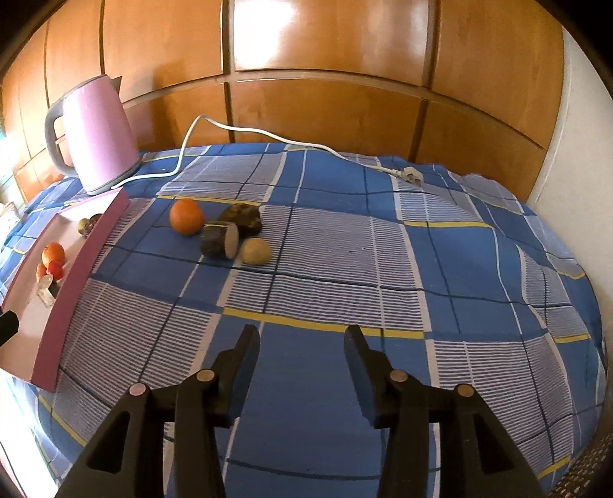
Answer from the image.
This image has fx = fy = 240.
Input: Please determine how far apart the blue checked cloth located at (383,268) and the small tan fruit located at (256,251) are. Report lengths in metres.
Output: 0.123 metres
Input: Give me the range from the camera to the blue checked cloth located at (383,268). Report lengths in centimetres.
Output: 22.2 centimetres
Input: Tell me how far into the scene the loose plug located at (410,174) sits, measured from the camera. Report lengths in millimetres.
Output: 329 millimetres
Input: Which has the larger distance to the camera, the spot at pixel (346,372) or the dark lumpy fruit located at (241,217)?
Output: the dark lumpy fruit located at (241,217)
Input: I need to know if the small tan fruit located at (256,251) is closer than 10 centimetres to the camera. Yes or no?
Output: no
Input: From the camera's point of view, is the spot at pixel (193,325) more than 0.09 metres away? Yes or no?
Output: yes
